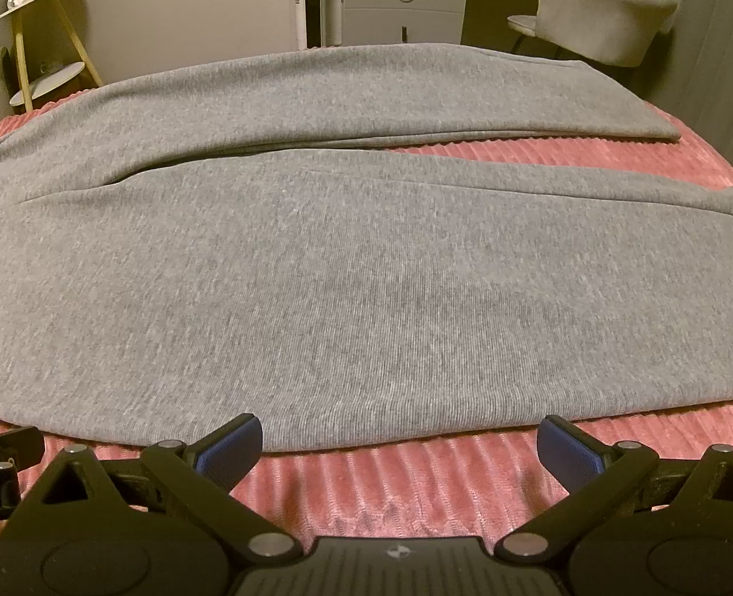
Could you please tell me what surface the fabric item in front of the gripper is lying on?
It is lying on a pink, ribbed, plush-looking cover.
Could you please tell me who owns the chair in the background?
I'm sorry, but I can't tell from the photo who owns the chair.
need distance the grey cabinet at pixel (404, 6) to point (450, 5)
I get 15.2 centimeters.
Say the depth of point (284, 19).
Roughly 148.3 centimeters from the viewpoint.
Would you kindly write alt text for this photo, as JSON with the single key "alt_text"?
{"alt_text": "A grey garment that looks like a pair of trousers laid out on a pink ribbed cover, with a black two-fingered gripper in the foreground and furniture in the background."}
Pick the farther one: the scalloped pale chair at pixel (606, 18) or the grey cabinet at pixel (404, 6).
It's the grey cabinet.
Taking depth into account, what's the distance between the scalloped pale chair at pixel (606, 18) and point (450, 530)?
Straight line: 139.0 centimeters.
